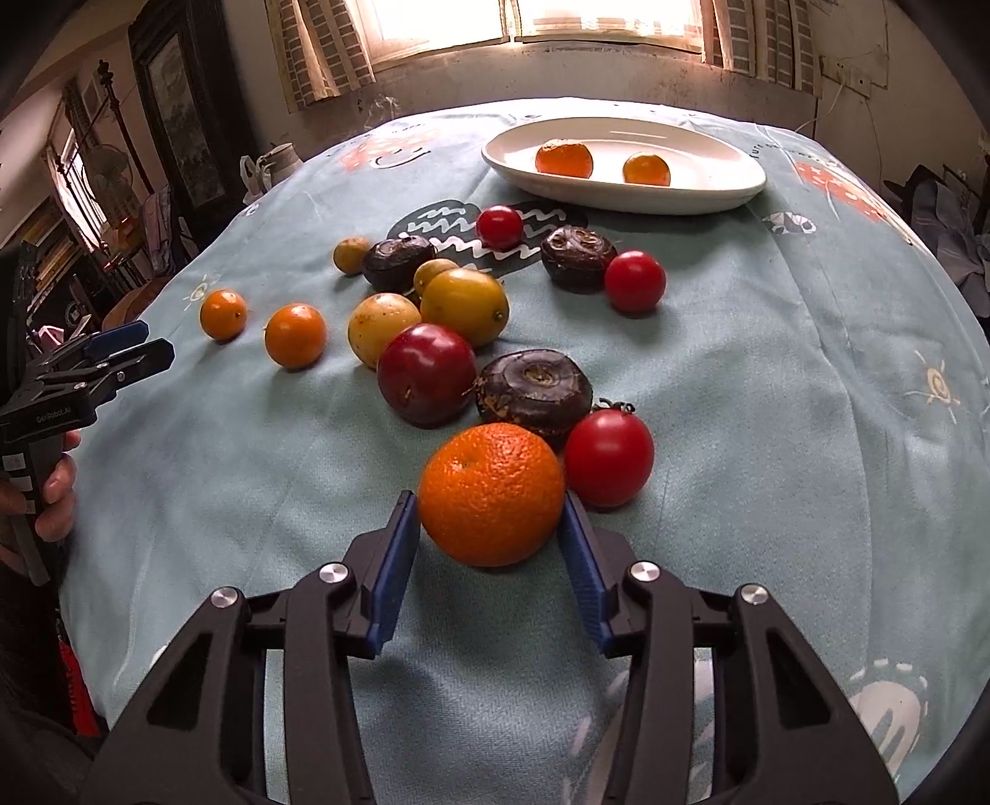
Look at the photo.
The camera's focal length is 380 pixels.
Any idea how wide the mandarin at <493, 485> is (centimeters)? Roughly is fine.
roughly 4cm
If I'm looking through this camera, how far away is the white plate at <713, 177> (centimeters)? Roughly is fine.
26cm from the camera.
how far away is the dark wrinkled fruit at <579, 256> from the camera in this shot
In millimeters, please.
Looks like 180mm.
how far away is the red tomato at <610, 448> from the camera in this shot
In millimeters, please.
Maybe 111mm.
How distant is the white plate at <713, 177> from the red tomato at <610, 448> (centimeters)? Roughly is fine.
~32cm
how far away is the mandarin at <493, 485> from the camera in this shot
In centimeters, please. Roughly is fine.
Depth: 10cm.
